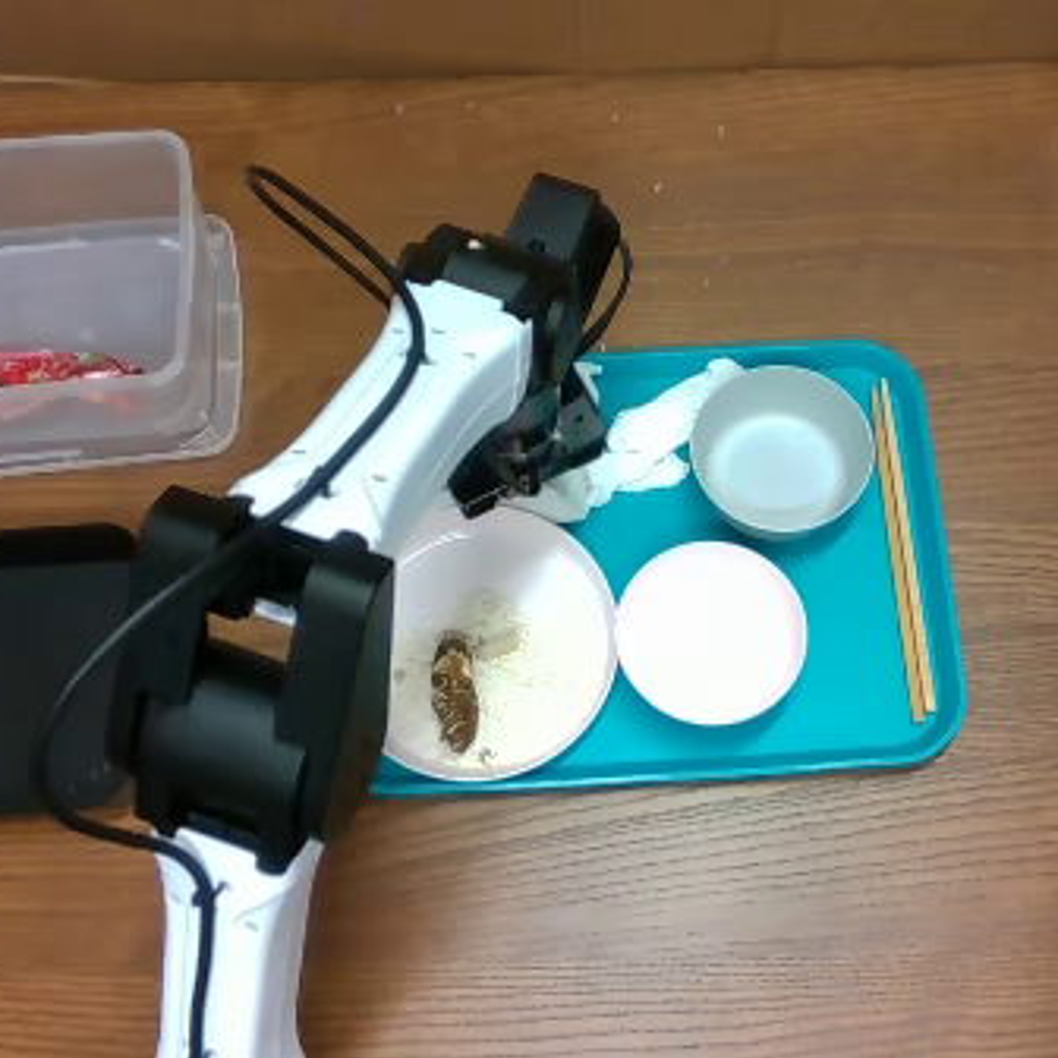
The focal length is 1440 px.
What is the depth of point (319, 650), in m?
0.517
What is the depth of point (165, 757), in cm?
54.4
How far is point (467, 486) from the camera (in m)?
0.839
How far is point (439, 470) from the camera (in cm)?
61.1
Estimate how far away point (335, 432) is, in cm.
57.2
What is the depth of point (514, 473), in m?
0.842
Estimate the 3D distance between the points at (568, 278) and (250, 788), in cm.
29.4
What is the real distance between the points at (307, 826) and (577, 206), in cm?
36.9
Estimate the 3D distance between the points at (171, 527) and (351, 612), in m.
0.074
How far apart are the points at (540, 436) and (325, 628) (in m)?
0.313
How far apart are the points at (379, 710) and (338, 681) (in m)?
0.048
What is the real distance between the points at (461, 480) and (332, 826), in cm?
32.5
